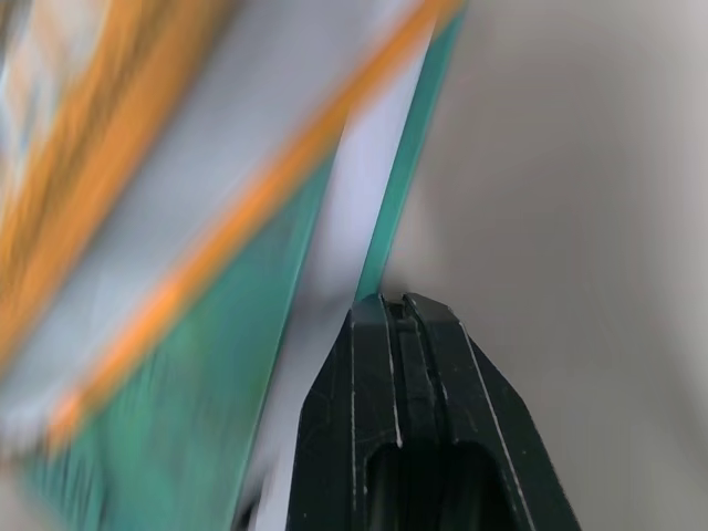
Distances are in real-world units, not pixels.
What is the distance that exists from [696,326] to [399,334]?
0.055 metres

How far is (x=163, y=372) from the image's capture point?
0.374ft

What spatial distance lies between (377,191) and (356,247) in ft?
0.044

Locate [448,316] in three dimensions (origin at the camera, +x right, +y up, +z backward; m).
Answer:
(0.018, -0.009, -0.078)

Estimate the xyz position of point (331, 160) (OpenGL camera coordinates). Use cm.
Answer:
(-0.4, 2.4, -9.9)

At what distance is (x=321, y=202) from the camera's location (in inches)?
3.96

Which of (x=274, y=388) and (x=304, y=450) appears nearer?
(x=304, y=450)

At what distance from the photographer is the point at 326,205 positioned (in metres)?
0.100

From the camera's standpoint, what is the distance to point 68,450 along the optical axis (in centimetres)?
12.6

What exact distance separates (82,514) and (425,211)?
0.427ft

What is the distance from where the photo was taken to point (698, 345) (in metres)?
0.079

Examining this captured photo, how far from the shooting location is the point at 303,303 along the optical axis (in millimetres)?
103

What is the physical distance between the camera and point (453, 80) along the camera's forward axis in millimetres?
94

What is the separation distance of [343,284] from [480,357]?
0.040m

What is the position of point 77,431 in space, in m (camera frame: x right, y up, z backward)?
(-0.079, -0.048, -0.125)

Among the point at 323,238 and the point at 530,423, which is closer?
the point at 530,423

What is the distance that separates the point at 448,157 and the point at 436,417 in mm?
57

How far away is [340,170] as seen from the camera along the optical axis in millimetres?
99

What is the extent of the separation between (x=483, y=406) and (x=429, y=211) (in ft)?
0.158

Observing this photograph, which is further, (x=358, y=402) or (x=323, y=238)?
(x=323, y=238)

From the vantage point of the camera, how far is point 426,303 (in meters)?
0.083
